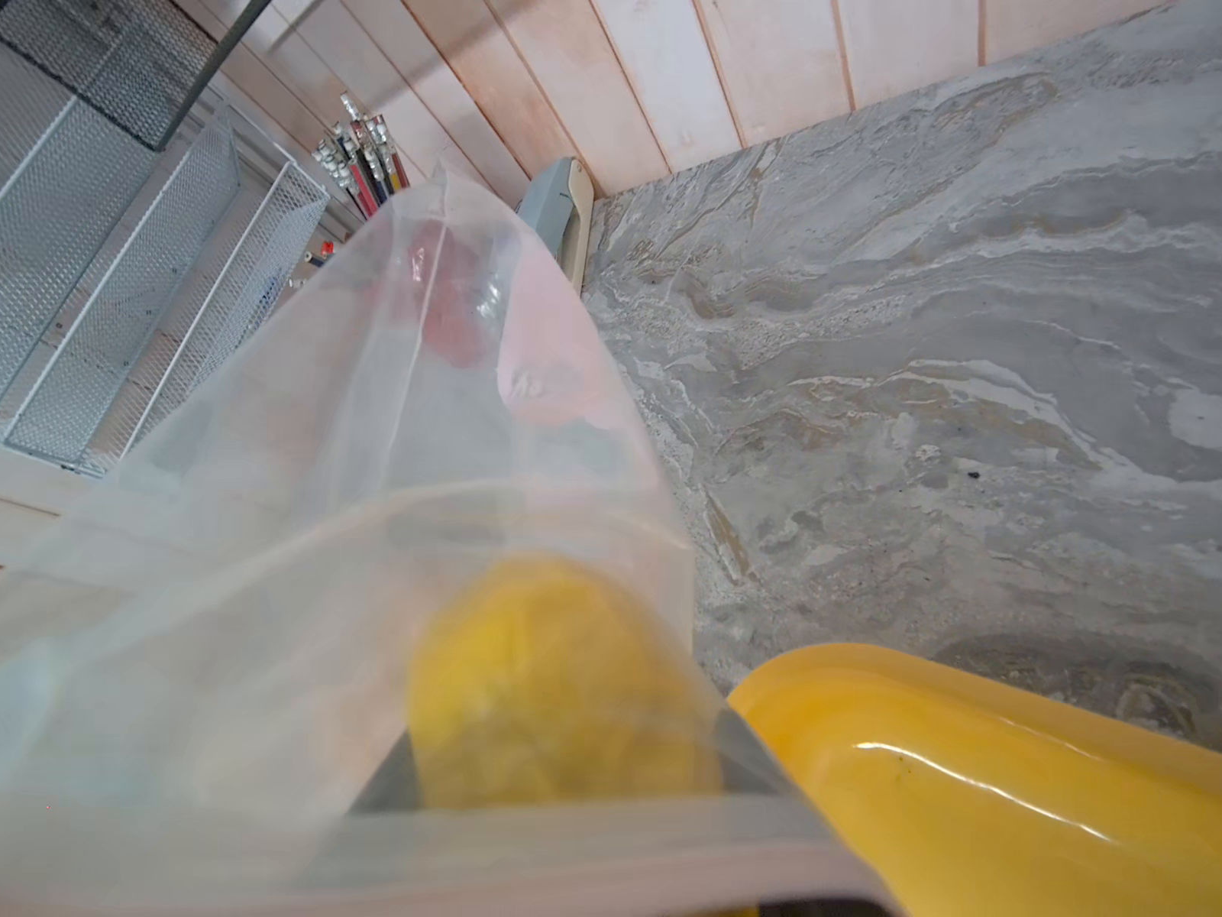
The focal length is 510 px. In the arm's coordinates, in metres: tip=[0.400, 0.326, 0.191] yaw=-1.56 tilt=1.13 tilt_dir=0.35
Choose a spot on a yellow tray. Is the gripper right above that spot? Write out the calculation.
Yellow tray: pixel (1013, 804)
Where the gripper would land: (823, 775)
Error right in the image ≈ 0.062 m
Error up in the image ≈ -0.009 m
Image right, in the arm's axes = (cos(yaw), sin(yaw)) = (cos(-1.56), sin(-1.56)) = (0.011, -1.000)
Image up, in the arm's axes = (-sin(yaw), cos(yaw)) = (1.000, 0.011)
Move = error right · image right + error up · image up = 0.062 · (0.011, -1.000) + (-0.009) · (1.000, 0.011) = (-0.008, -0.062) m
Goal = tip + move = (0.400, 0.326) + (-0.008, -0.062) = (0.392, 0.264) m
Distance to move = √((-0.008)² + (-0.062)²) = 0.063 m
Lined up (within 0.02 m)? 0.063 ≥ 0.02, so no
